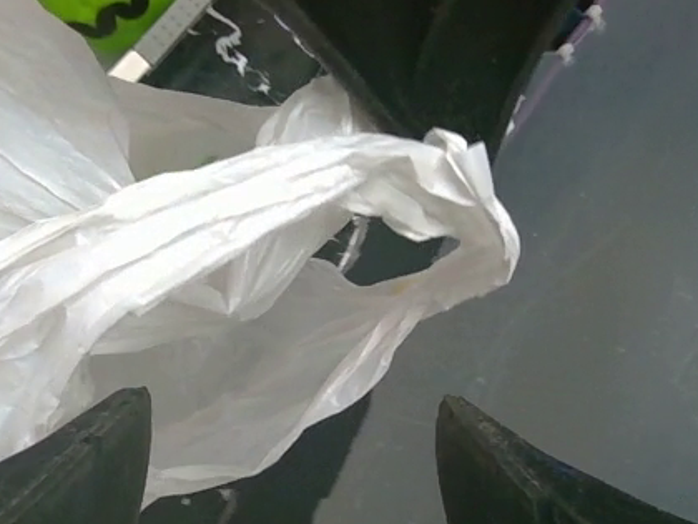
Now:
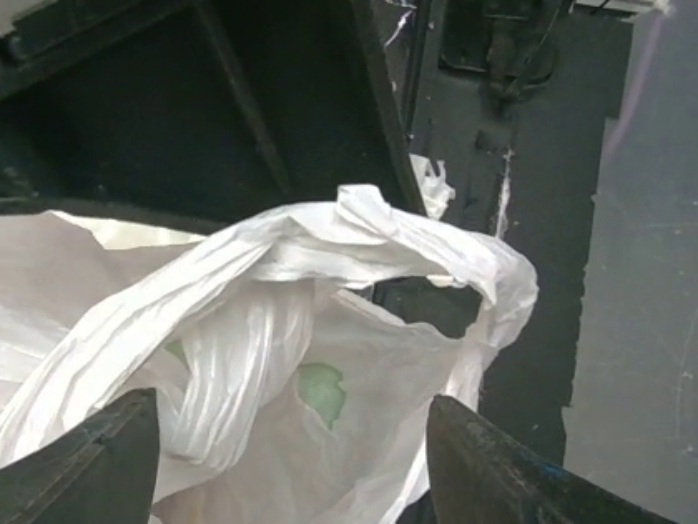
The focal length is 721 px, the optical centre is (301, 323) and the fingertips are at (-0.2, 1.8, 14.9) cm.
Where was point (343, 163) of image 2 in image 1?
[438, 97]
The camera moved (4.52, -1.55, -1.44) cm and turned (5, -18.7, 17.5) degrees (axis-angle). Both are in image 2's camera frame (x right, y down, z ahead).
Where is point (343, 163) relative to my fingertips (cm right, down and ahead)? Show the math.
Same point in image 1: (438, 97)
Lens distortion: small
Without the rotation = (438, 97) rotated by (-5, 18.7, -17.5) degrees = (621, 73)
Parallax in x = 621 - 343 = 278 px
Pixels from centre = 621 - 301 = 320 px
Depth = (focal length * move right - pixels from centre * move ahead) / parallax = (721 * 4.52 - 320 * (-1.44)) / 278 = (3258.92 - (-460.8)) / 278 = 3719.72 / 278 = 13.4 cm
Right of the camera = (x - centre x) * depth / focal length = (343 - 301) * 13.4 / 721 = 0.8 cm
Down from the camera = (y - centre y) * depth / focal length = (163 - 323) * 13.4 / 721 = -3.0 cm
Offset = (right, down, depth) - fingertips = (0.8, -3.0, 13.4) - (-0.2, 1.8, 14.9) = (1.0, -4.8, -1.5) cm
If I closed now, would that point be between the fingertips? no
